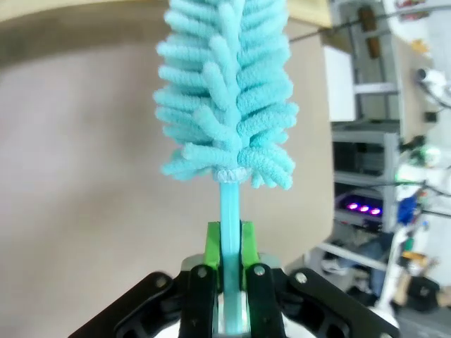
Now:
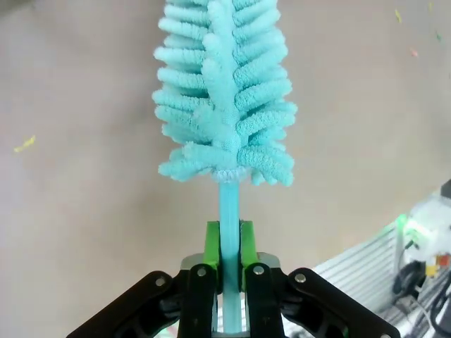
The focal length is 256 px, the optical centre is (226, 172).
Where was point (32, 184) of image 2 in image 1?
out of view
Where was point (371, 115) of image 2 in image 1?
[97, 246]
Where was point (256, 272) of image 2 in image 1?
on the gripper
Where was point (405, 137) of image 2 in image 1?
[159, 260]
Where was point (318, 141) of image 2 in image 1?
[36, 274]
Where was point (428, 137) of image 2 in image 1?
hidden
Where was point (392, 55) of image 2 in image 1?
[136, 174]
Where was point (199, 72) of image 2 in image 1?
moved
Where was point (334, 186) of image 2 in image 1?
[64, 309]
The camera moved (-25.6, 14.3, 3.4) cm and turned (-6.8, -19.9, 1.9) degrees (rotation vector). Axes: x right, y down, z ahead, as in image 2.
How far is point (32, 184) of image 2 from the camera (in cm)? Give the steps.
In image 1: out of view, so can't triangulate
Depth ~ 22.5 cm
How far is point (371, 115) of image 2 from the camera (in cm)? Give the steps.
In image 1: (97, 246)
Lens distortion: too large to triangulate
Depth ~ 31.3 cm
